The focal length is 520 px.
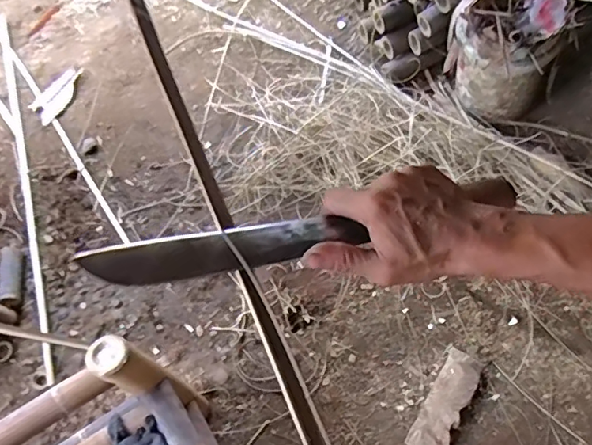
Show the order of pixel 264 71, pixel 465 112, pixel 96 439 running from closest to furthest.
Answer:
pixel 96 439 → pixel 465 112 → pixel 264 71

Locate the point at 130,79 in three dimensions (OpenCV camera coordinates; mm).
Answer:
(-555, -480, 1993)

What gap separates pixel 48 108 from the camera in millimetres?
2001

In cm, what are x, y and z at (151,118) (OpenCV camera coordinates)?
(-47.1, -33.7, 190.8)

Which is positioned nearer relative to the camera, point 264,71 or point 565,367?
point 565,367

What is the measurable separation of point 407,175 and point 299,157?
1338 millimetres

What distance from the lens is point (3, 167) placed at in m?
1.902

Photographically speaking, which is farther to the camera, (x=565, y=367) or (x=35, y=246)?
(x=35, y=246)

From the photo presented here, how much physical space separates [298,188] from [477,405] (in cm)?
84.8

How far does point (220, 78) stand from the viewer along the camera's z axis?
75.21 inches

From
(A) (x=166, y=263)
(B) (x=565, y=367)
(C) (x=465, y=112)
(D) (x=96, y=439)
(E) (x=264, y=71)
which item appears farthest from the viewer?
(E) (x=264, y=71)

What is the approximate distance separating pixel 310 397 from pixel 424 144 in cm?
82.7

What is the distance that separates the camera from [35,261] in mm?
1686

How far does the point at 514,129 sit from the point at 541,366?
753 millimetres

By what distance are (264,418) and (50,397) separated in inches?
20.97

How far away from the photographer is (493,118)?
5.461 feet

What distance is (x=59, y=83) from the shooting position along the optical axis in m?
2.044

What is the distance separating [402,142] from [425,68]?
0.315 m

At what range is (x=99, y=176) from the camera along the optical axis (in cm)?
183.6

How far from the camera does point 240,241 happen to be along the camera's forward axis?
388 mm

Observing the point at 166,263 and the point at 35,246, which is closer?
the point at 166,263

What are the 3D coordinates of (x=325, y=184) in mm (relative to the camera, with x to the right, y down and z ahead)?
(100, -114, 1675)

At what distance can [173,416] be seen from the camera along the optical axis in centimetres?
108.2
